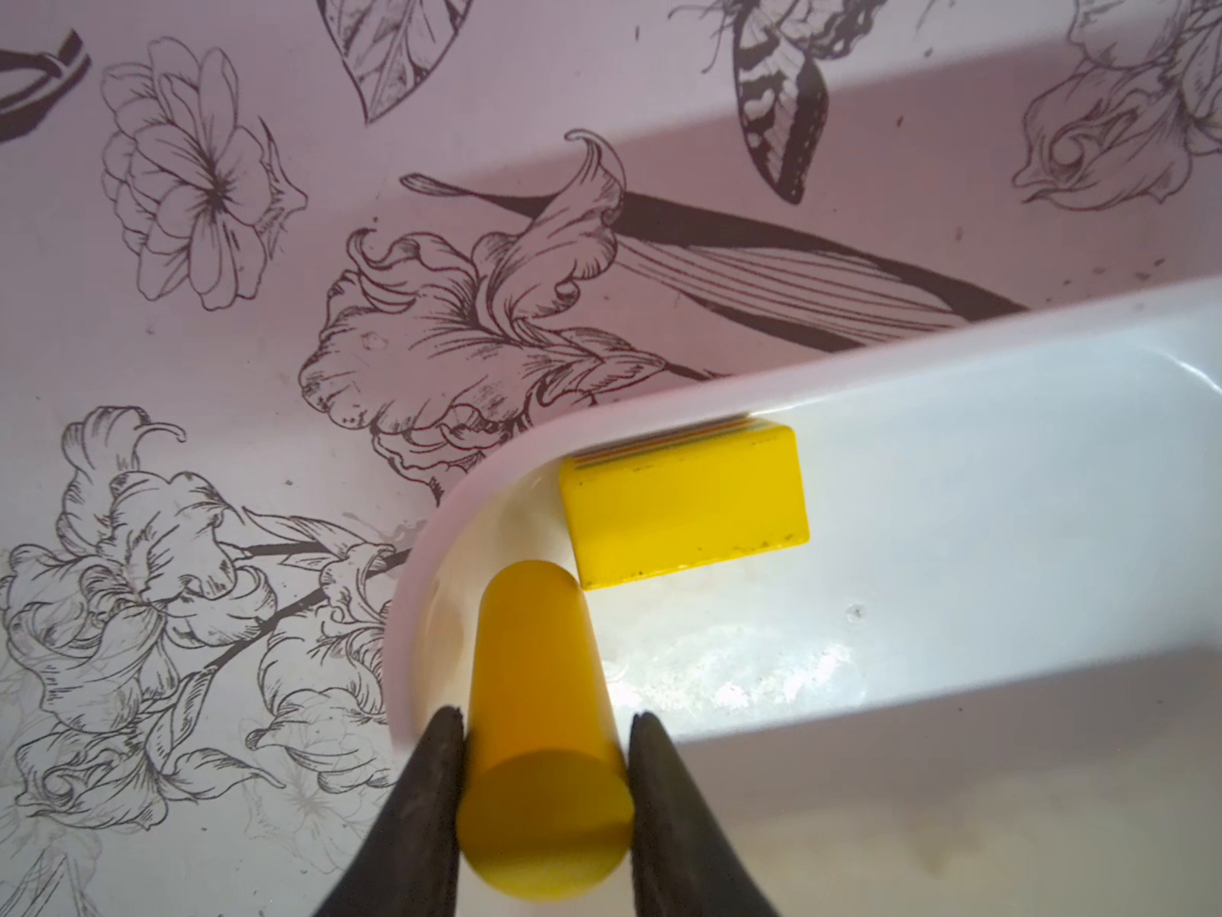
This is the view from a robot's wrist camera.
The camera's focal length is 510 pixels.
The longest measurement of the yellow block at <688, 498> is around 5.7 cm.
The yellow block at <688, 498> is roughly 3.2 cm across.
